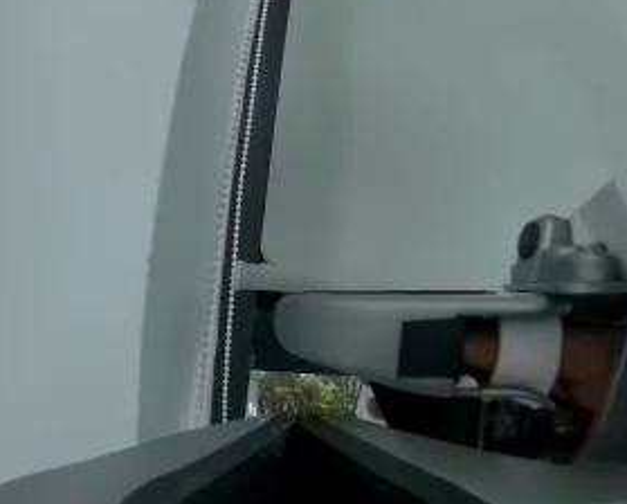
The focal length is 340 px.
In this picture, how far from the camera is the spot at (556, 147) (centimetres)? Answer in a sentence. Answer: Its depth is about 34.3 centimetres.
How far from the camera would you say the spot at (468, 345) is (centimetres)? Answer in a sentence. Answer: I'd say 10.5 centimetres.
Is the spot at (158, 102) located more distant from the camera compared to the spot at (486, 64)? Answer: no
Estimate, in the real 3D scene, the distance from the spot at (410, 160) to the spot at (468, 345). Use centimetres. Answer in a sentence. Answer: I'd say 23.8 centimetres.
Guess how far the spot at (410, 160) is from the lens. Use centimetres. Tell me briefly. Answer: Roughly 30.9 centimetres.
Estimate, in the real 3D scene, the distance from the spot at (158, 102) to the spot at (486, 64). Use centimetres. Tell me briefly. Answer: Approximately 37.6 centimetres.
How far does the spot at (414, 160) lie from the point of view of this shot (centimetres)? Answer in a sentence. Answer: It's roughly 31.0 centimetres from the lens.
